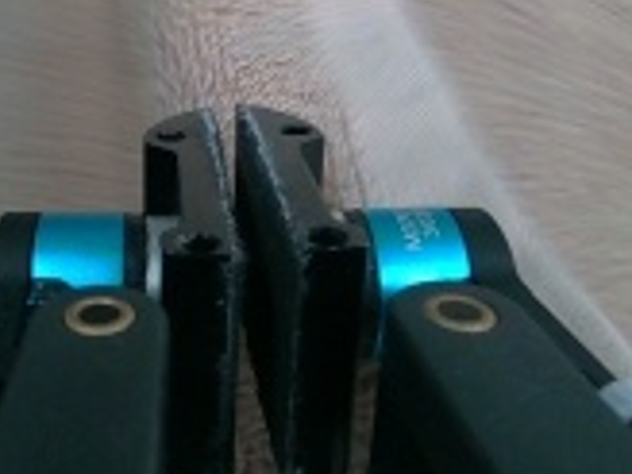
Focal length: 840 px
[INFO] the spot at pixel (325, 59)-the spot at pixel (140, 314) closer to camera: The spot at pixel (140, 314)
[INFO] the spot at pixel (306, 429) z distance from camera: 8.8 cm
[INFO] depth reading for the spot at pixel (306, 402): 8.7 cm
[INFO] the spot at pixel (152, 341) distance from viewpoint: 6.9 cm
[INFO] the spot at pixel (94, 333) depth from viewpoint: 6.9 cm
